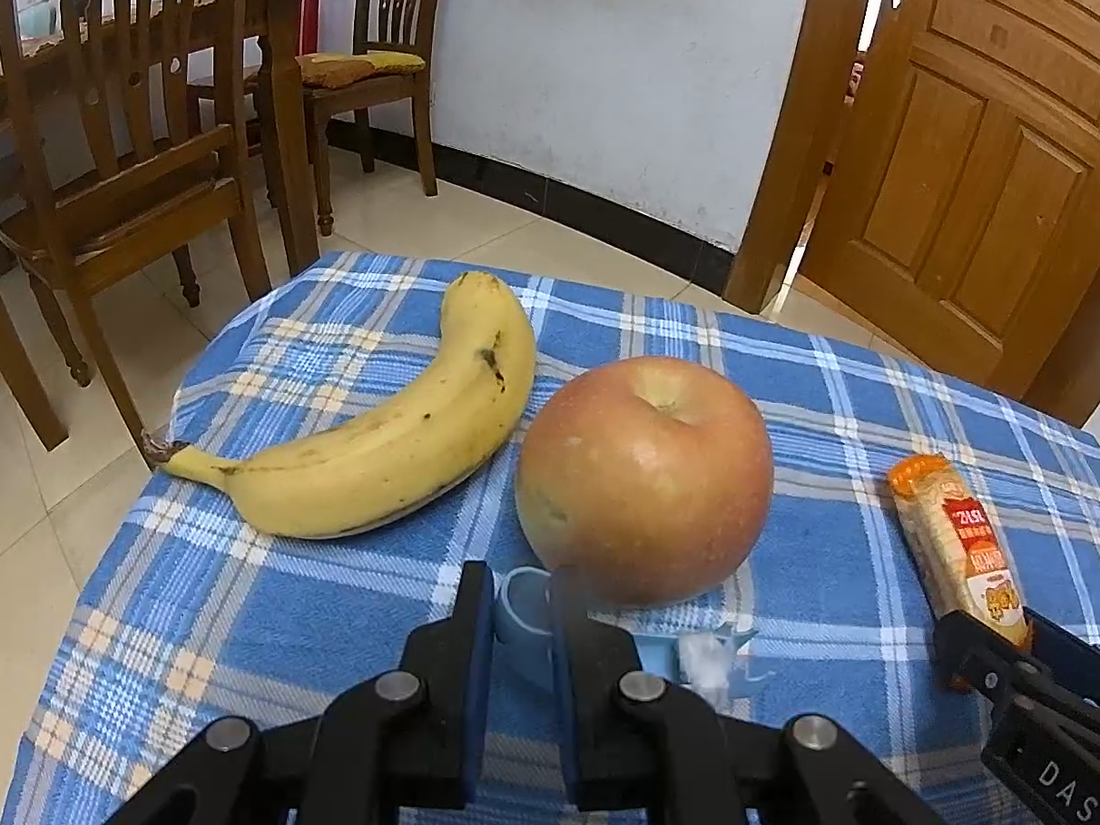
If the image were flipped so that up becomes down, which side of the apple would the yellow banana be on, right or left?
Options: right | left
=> left
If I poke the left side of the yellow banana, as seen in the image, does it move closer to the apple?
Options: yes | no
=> yes
